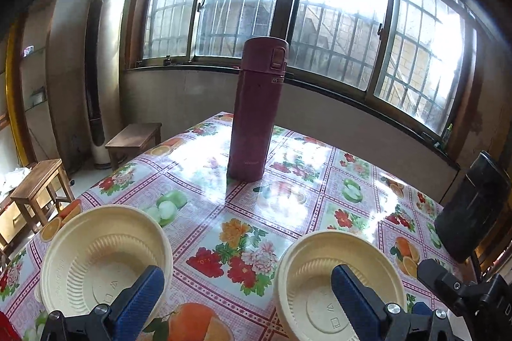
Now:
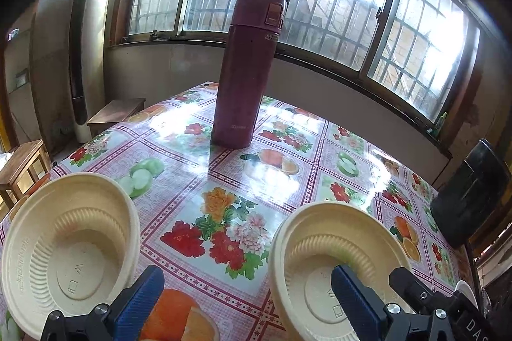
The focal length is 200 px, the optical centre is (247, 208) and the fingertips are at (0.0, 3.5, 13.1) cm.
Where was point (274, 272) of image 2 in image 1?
[278, 289]
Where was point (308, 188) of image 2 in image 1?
[314, 216]
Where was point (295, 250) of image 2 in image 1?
[299, 272]
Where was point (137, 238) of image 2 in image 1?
[168, 261]
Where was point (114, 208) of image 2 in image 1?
[145, 235]
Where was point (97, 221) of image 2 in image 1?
[129, 245]
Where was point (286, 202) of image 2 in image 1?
[293, 230]
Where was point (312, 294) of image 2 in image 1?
[313, 309]
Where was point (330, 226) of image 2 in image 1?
[331, 251]
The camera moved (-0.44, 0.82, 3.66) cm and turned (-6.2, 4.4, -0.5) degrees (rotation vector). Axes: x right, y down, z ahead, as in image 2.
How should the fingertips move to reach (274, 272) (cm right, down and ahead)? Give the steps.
Same point in image 1: (278, 289)
Lens distortion: small
With the camera's turn undone = (278, 289) rotated by (6.2, -4.4, 0.5) degrees = (261, 264)
Parallax in x = 261 - 274 = -13 px
Pixels from centre = 261 - 247 = 14 px
Depth = (focal length · move right - pixels from centre · move ahead) / parallax = (200 · (-0.44) - 14 · 3.66) / (-13) = (-88 - 51.24) / (-13) = -139.24 / (-13) = 10.7 cm
Right of the camera ≈ 1.5 cm
Down from the camera ≈ 3.6 cm
From the fingertips = (right, down, depth) - fingertips = (1.5, 3.6, 10.7) - (0.0, 3.5, 13.1) = (1.5, 0.1, -2.4) cm
Between the fingers? yes
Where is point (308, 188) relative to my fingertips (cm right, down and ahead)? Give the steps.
Same point in image 1: (314, 216)
Lens distortion: small
With the camera's turn undone = (314, 216) rotated by (6.2, -4.4, 0.5) degrees = (297, 195)
Parallax in x = 297 - 308 = -11 px
Pixels from centre = 297 - 247 = 50 px
Depth = (focal length · move right - pixels from centre · move ahead) / parallax = (200 · (-0.44) - 50 · 3.66) / (-11) = (-88 - 183) / (-11) = -271 / (-11) = 24.6 cm
Right of the camera ≈ 7.9 cm
Down from the camera ≈ -2.5 cm
From the fingertips = (right, down, depth) - fingertips = (7.9, -2.5, 24.6) - (0.0, 3.5, 13.1) = (7.9, -6.0, 11.5) cm
Between the fingers? no
